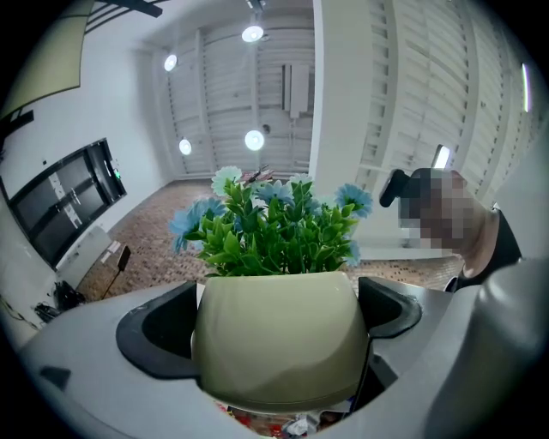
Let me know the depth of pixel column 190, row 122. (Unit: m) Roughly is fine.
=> 3.8
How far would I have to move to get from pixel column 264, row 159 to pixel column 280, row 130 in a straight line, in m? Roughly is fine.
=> 1.2
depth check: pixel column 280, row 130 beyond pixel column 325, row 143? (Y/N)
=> Y
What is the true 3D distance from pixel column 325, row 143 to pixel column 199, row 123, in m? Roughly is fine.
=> 5.3
